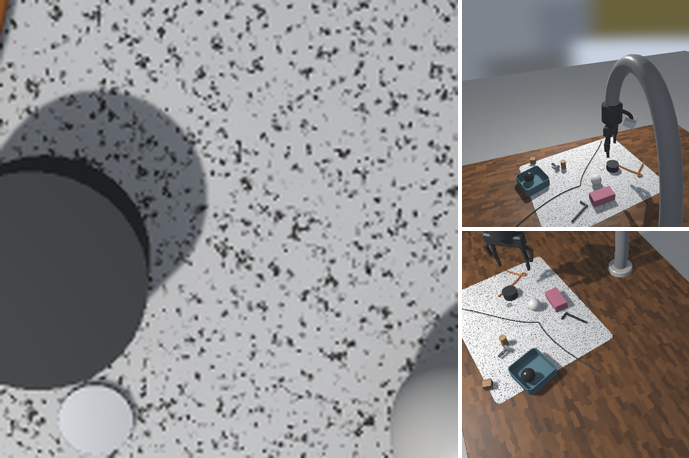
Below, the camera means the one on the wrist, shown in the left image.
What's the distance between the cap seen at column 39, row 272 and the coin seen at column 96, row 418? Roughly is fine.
Around 5 cm.
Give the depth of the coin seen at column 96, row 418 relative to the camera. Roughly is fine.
Around 26 cm.
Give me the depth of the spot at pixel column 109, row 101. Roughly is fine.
Around 25 cm.
